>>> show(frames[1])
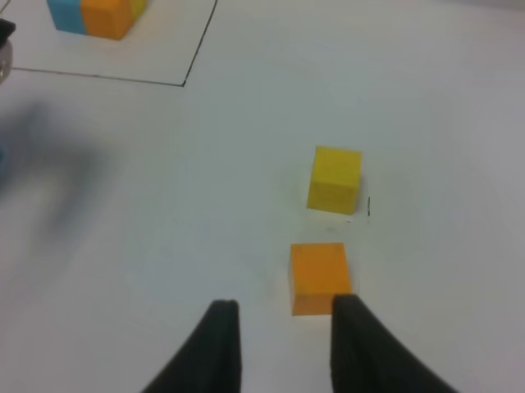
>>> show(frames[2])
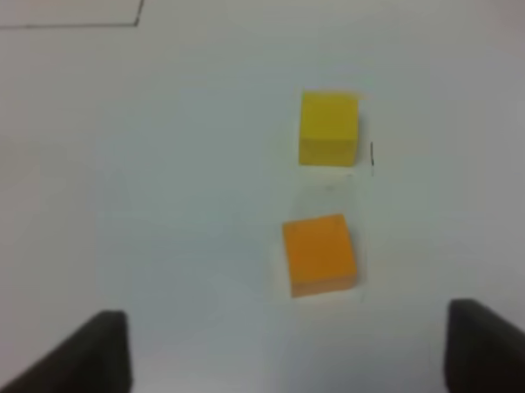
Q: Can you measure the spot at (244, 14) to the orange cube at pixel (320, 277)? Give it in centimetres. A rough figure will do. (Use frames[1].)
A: around 40 cm
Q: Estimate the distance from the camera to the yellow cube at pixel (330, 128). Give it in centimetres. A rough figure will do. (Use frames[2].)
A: around 36 cm
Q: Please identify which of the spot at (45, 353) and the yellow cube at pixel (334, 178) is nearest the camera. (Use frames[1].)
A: the spot at (45, 353)
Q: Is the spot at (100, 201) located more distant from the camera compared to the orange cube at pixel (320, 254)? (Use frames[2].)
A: yes
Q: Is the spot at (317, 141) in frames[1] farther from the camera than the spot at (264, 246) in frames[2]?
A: yes
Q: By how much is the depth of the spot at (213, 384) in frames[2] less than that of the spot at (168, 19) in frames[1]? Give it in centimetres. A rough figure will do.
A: 29 cm
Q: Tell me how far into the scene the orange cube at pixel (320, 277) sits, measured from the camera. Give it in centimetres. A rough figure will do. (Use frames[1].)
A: around 36 cm
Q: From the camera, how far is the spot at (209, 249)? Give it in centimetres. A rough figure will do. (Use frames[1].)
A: around 41 cm
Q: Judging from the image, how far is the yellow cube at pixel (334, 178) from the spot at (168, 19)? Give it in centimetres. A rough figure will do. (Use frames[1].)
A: around 34 cm
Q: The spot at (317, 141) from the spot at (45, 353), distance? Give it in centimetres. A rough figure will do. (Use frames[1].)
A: around 30 cm
